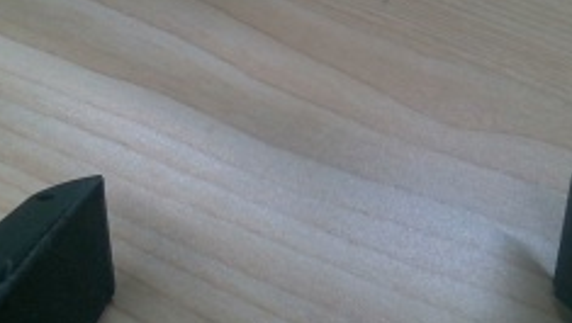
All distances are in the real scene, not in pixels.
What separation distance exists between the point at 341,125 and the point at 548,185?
44 mm

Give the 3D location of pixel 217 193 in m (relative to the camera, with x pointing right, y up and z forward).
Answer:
(-0.014, -0.007, 0.109)

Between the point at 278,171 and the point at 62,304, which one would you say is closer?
the point at 62,304

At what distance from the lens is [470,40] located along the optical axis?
12.6 centimetres

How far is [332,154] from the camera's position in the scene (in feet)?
0.369

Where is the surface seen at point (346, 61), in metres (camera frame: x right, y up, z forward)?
(0.014, 0.023, 0.124)

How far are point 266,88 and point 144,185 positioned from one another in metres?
0.035

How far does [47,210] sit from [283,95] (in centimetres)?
6.0

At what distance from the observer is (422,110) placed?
11.7cm

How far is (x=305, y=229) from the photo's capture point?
0.105m

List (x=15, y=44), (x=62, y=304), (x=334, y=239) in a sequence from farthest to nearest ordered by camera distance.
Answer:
1. (x=15, y=44)
2. (x=334, y=239)
3. (x=62, y=304)

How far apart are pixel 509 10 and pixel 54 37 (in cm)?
11.2

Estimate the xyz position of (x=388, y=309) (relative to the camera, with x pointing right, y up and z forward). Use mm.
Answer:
(19, -27, 97)

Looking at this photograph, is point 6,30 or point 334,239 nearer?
point 334,239

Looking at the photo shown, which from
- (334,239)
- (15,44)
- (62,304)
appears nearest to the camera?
(62,304)

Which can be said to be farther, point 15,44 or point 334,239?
point 15,44

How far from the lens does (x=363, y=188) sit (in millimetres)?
108

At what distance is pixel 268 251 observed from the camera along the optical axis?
0.103 meters

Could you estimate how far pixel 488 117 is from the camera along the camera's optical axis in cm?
11.6

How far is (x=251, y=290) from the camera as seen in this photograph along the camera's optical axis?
0.099 m

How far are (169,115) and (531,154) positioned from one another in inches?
3.08

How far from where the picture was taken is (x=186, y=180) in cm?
11.0
